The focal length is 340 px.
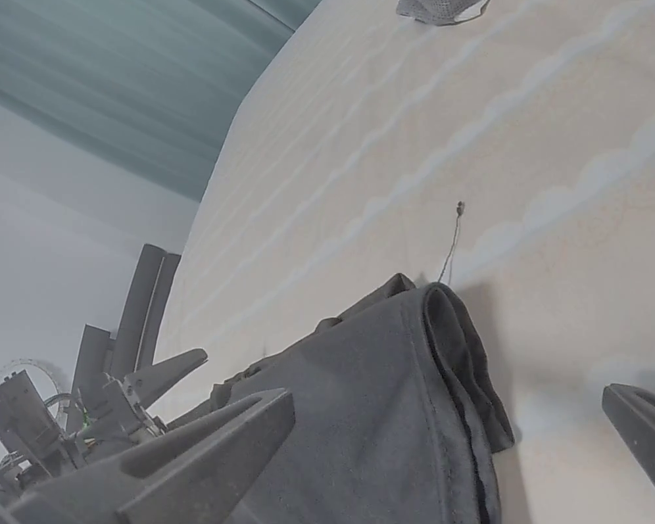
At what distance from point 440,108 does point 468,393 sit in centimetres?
18.1

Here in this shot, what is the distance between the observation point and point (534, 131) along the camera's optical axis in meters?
0.138

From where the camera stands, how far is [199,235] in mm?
911

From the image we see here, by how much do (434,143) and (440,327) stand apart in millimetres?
125

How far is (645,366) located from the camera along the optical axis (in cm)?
7.6

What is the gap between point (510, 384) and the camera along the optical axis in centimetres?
11.8

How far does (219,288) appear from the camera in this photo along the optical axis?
1.768 feet

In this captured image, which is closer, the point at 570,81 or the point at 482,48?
the point at 570,81

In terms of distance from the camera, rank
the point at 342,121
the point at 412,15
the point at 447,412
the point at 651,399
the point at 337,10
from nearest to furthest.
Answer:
the point at 651,399
the point at 447,412
the point at 412,15
the point at 342,121
the point at 337,10

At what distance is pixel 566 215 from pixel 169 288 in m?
2.617

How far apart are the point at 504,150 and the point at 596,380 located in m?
0.119

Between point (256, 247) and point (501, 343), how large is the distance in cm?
35.4

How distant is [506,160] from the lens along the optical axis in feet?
0.488

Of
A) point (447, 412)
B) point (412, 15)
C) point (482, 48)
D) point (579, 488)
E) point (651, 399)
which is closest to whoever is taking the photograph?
point (651, 399)

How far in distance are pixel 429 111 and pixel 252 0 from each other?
155.0 cm

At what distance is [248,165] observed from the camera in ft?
2.248

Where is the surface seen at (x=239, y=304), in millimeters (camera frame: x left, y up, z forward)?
(108, -52, 428)

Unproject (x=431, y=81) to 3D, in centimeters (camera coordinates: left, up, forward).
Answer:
(-7.3, 13.8, 22.9)

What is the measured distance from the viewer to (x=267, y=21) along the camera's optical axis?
1.382 meters

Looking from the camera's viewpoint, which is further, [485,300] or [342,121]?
[342,121]

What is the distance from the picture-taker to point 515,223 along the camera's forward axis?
0.445 ft

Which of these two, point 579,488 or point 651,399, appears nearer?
point 651,399

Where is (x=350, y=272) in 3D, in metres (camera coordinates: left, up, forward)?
(-0.015, -0.007, 0.240)
